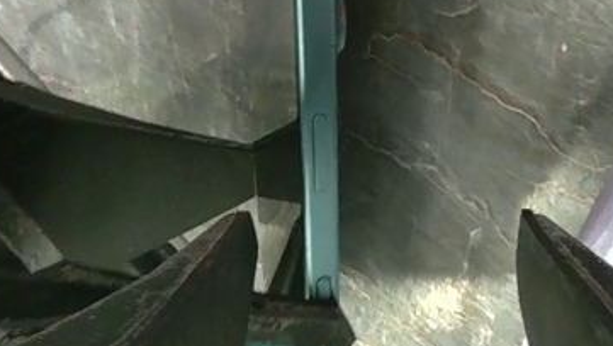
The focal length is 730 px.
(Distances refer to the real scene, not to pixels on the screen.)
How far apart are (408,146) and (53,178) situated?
9.8 centimetres

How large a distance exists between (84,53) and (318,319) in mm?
187

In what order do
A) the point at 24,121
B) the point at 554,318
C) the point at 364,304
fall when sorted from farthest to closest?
the point at 364,304
the point at 24,121
the point at 554,318

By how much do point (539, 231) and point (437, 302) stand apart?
88 millimetres

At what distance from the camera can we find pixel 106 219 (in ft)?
0.723

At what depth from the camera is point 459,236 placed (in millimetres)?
190

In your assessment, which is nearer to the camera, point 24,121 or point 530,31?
point 530,31

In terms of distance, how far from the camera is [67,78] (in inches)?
13.05

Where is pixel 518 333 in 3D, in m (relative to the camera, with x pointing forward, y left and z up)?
(0.189, -0.056, -0.042)

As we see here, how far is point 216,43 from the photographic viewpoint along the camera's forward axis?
23.4cm

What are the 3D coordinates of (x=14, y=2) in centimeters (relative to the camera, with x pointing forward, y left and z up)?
(33.6, 12.7, 7.6)

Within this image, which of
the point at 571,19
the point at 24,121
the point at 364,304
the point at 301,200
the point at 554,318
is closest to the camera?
the point at 554,318

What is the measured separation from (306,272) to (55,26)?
0.654 ft

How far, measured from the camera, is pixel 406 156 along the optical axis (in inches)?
7.54

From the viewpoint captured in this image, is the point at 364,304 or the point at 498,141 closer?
the point at 498,141

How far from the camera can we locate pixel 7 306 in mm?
135

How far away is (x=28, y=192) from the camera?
0.693ft

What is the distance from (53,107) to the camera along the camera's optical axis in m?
0.204

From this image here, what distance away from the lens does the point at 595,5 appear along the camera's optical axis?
13.3cm

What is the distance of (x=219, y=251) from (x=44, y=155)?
104 mm

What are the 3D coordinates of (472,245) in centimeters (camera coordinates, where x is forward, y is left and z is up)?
(18.7, -4.3, -1.9)

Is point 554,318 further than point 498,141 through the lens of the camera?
No

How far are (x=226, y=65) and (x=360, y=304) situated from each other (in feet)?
0.288
